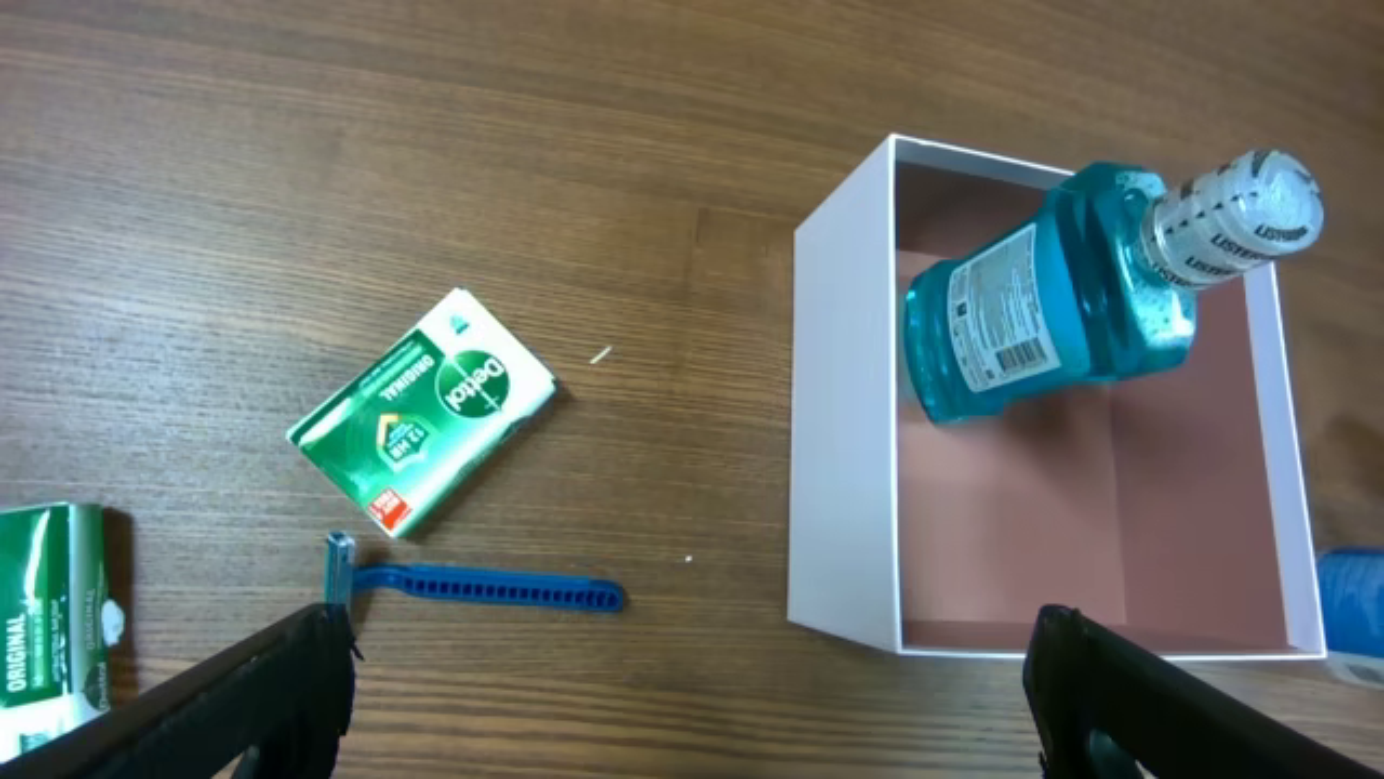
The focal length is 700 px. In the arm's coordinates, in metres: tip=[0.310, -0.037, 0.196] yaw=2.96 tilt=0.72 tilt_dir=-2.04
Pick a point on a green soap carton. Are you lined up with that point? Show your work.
Green soap carton: at (416, 423)
Going straight down, the gripper lands at: (567, 579)
Offset right in the image ≈ -0.061 m
Offset up in the image ≈ 0.058 m
Image right, in the arm's axes = (cos(yaw), sin(yaw)) = (cos(2.96), sin(2.96)) = (-0.984, 0.181)
Image up, in the arm's axes = (-sin(yaw), cos(yaw)) = (-0.181, -0.984)
Move = offset right × image right + offset up × image up = -0.061 × (-0.984, 0.181) + 0.058 × (-0.181, -0.984) = (0.050, -0.068) m
New position = tip + move = (0.310, -0.037) + (0.050, -0.068) = (0.360, -0.105) m
Distance to move = √(0.050² + (-0.068)²) = 0.084 m
Lined up (within 0.02 m)? 0.084 ≥ 0.02, so no
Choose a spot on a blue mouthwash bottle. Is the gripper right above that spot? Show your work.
Blue mouthwash bottle: at (1060, 310)
Going straight down, the gripper lands at: (567, 579)
Offset right in the image ≈ 0.165 m
Offset up in the image ≈ 0.098 m
Image right, in the arm's axes = (cos(yaw), sin(yaw)) = (cos(2.96), sin(2.96)) = (-0.984, 0.181)
Image up, in the arm's axes = (-sin(yaw), cos(yaw)) = (-0.181, -0.984)
Move = offset right × image right + offset up × image up = 0.165 × (-0.984, 0.181) + 0.098 × (-0.181, -0.984) = (-0.180, -0.067) m
New position = tip + move = (0.310, -0.037) + (-0.180, -0.067) = (0.130, -0.104) m
Distance to move = √((-0.180)² + (-0.067)²) = 0.192 m
Lined up (within 0.02 m)? 0.192 ≥ 0.02, so no
